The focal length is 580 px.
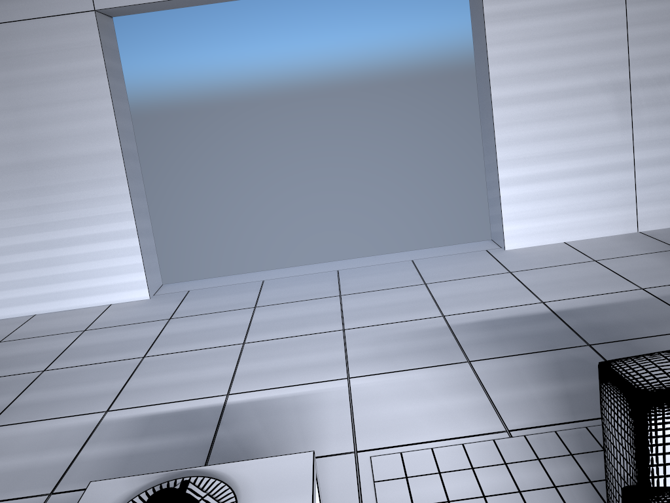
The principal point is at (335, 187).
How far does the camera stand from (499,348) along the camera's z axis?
2.96 meters

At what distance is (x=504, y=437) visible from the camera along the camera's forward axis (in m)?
2.23

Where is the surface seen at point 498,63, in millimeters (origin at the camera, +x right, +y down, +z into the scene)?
(1236, -935, 4349)

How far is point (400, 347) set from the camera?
312 centimetres

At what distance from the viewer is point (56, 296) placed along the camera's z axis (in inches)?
179

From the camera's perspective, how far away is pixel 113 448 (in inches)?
99.0

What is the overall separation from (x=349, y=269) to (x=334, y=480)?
2.55 meters

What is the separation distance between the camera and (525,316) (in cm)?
329

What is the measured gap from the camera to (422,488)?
2.00 meters

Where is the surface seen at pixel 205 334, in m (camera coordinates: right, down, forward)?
(-0.83, 0.94, 3.68)

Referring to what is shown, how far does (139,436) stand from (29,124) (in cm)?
276

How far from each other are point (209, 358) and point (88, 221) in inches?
70.9

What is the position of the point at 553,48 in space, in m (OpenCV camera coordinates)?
(1.64, -1.05, 4.34)

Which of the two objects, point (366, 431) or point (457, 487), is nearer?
point (457, 487)

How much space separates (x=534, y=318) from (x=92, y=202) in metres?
3.27

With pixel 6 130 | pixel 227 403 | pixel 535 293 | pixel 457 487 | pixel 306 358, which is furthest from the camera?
pixel 6 130

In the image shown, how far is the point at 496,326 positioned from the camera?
3218 millimetres

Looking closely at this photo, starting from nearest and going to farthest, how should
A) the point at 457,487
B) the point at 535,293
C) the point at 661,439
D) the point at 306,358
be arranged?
the point at 661,439
the point at 457,487
the point at 306,358
the point at 535,293

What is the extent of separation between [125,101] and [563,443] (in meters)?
3.90

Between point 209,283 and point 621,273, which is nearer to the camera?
point 621,273

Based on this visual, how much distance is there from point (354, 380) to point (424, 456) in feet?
2.28

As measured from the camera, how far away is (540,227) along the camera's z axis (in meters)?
4.55

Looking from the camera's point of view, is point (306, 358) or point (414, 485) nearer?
point (414, 485)
